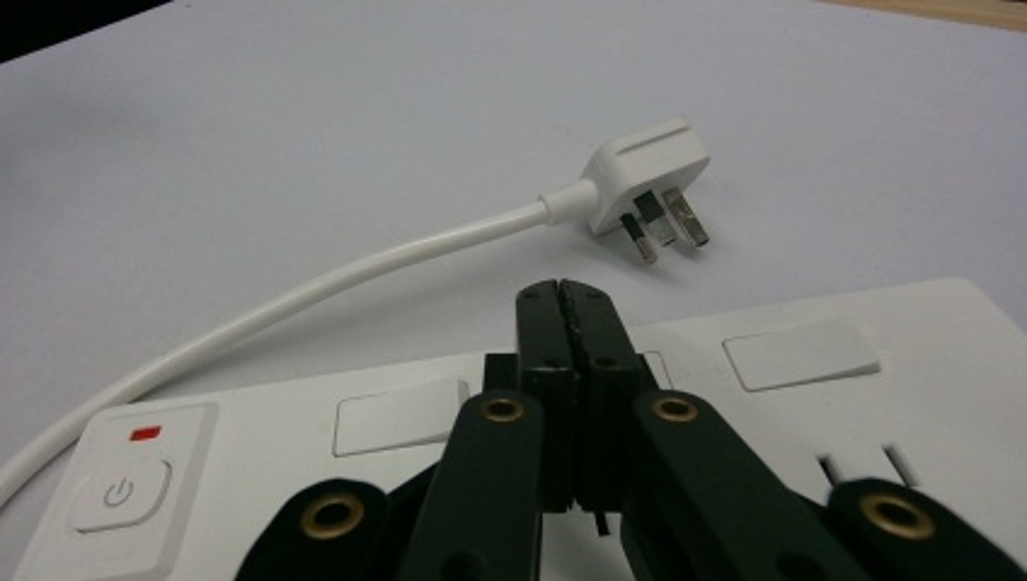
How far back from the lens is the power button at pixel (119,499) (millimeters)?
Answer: 106 millimeters.
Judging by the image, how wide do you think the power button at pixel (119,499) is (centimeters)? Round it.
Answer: 2 centimeters.
